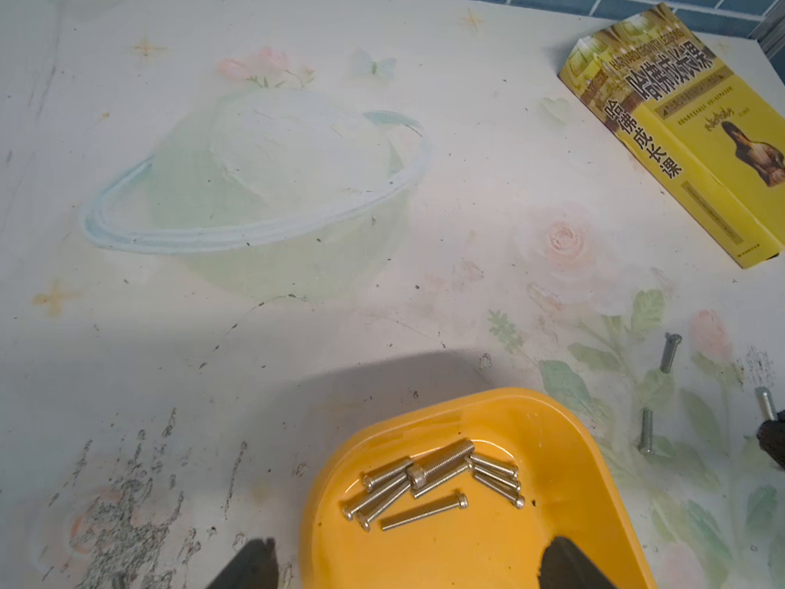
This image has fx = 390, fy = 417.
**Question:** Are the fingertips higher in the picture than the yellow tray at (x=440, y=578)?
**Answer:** Yes.

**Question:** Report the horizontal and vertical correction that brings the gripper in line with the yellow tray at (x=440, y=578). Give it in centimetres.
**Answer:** Right 2.1 centimetres and down 14.7 centimetres.

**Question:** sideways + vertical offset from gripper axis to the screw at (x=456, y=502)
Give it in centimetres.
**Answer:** Right 3.2 centimetres and down 12.2 centimetres.

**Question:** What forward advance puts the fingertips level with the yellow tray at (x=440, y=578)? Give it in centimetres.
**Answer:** 8.3 centimetres.

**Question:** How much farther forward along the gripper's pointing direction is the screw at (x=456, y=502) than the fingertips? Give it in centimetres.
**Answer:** 11.2 centimetres.

